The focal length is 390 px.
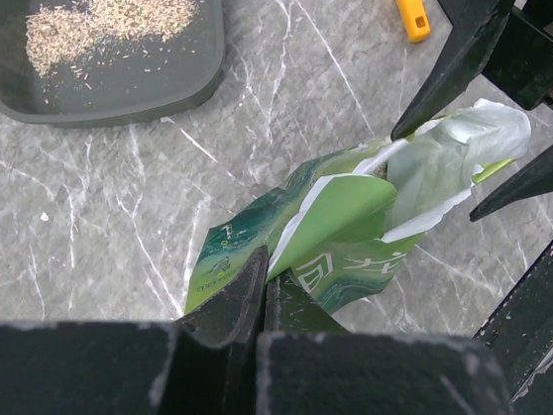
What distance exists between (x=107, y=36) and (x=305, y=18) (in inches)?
9.64

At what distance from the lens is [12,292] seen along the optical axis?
1.409 ft

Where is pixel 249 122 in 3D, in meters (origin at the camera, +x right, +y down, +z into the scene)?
(-0.031, -0.099, 0.453)

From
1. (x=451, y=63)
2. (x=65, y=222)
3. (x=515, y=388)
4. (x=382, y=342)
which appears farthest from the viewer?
(x=65, y=222)

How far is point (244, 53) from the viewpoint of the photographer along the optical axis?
470 millimetres

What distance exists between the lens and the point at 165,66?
46.8 cm

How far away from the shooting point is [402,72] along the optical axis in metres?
0.456

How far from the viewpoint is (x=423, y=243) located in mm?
416

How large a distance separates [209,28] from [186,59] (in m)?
0.050

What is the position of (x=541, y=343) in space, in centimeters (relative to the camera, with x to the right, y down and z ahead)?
(27.4, 14.0, 38.7)

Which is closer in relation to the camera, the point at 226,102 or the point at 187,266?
the point at 187,266

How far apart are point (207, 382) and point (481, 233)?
43.3 cm

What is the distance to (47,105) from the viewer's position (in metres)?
0.467

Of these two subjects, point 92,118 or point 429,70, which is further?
point 429,70

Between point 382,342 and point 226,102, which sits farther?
point 226,102

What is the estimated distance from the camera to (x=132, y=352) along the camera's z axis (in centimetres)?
3.3

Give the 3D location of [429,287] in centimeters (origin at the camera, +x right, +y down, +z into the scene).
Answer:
(16.3, 8.5, 40.6)

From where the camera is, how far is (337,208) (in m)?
0.127

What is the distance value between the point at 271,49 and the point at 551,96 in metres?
0.325

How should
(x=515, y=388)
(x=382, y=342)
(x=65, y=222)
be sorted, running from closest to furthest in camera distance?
(x=382, y=342)
(x=515, y=388)
(x=65, y=222)

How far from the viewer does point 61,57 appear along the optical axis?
480mm

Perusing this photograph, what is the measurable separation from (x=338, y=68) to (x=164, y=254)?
29.5 centimetres

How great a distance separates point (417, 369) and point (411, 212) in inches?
6.60
